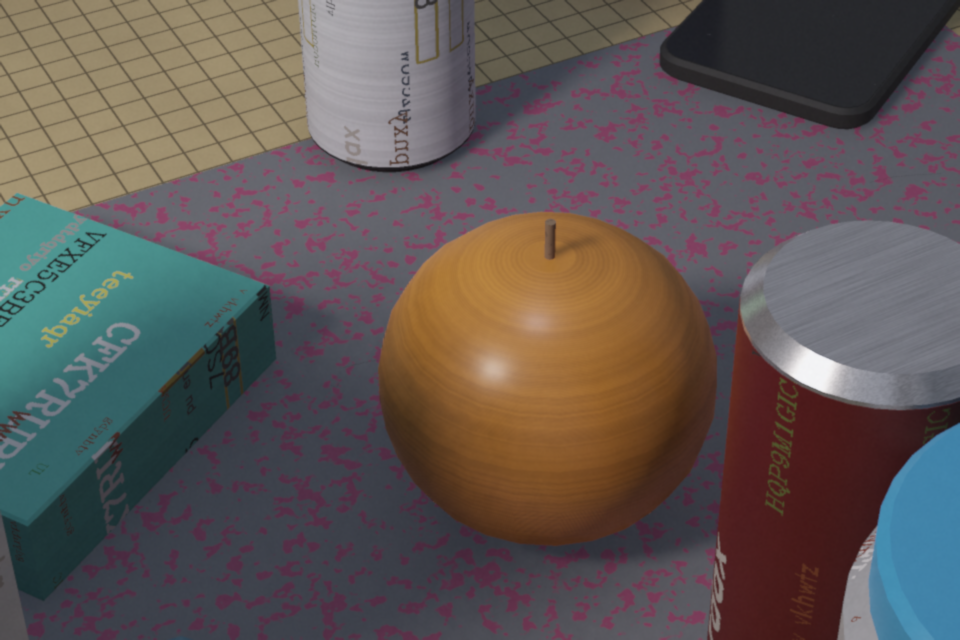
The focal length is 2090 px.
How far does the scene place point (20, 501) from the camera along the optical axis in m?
0.498

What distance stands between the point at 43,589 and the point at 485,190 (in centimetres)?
19.9

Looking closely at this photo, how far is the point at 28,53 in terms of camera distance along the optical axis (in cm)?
69.9

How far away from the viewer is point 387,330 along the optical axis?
20.00 inches

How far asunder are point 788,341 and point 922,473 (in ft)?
0.131

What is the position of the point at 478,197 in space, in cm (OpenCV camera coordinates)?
(0.0, -3.7, 63.4)

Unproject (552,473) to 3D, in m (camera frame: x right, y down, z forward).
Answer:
(0.017, 0.035, 0.478)

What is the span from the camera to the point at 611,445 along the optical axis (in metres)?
0.478

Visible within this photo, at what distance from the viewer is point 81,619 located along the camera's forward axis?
0.506m

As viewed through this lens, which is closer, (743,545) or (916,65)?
(743,545)

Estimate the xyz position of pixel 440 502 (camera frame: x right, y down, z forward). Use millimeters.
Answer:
(-9, 44, 501)

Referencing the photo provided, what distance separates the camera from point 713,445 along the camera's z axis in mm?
551

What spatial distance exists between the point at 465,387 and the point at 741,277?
0.497ft

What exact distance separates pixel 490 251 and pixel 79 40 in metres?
0.264

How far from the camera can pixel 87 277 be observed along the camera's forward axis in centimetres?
56.2

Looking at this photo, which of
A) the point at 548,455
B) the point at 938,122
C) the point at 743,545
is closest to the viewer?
the point at 743,545

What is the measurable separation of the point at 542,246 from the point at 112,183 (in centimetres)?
19.9

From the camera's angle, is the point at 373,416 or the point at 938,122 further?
the point at 938,122

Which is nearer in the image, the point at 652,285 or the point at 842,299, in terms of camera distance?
the point at 842,299

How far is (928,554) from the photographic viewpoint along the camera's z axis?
1.112 feet

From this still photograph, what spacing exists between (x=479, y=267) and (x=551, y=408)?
0.131ft

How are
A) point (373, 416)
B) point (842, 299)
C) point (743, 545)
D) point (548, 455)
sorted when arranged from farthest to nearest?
point (373, 416), point (548, 455), point (743, 545), point (842, 299)

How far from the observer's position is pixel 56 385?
0.529 m
